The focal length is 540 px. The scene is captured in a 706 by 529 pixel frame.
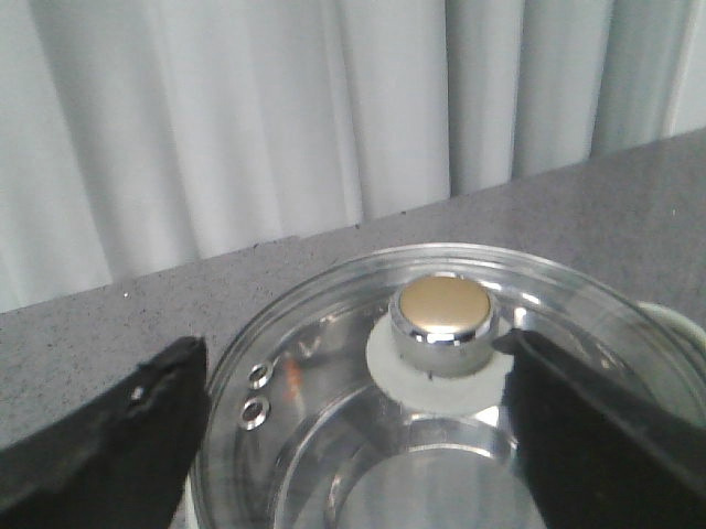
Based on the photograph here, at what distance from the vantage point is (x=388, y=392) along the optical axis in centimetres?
22.2

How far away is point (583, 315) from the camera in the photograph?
318 mm

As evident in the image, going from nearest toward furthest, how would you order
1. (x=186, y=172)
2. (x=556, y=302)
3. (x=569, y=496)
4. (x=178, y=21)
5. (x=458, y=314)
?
1. (x=569, y=496)
2. (x=458, y=314)
3. (x=556, y=302)
4. (x=178, y=21)
5. (x=186, y=172)

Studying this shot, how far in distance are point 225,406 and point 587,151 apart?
2.134 ft

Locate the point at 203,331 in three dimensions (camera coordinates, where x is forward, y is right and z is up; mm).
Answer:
(518, -143, -84)

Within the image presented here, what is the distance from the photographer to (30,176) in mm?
524

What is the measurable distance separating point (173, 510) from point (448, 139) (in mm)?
614

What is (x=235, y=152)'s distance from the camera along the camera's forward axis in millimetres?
575

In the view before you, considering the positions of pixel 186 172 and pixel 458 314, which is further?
pixel 186 172

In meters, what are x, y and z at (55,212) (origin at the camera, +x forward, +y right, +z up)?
(0.548, -0.297, 0.030)

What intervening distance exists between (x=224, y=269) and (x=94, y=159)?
17.0 centimetres

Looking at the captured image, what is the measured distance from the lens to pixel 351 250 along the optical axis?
60.9 centimetres

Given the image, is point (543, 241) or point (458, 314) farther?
point (543, 241)

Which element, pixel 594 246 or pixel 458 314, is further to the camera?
pixel 594 246

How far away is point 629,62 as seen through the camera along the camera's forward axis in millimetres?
723

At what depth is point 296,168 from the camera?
1.982 feet

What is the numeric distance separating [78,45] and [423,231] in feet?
1.284

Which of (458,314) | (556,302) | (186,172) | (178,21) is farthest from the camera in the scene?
(186,172)

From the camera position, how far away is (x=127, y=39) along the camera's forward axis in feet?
1.672

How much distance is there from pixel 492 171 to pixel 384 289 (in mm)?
404

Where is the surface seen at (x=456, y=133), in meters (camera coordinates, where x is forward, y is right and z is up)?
(0.678, 0.128, 0.135)

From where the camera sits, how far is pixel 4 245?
551 millimetres

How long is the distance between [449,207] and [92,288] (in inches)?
16.56
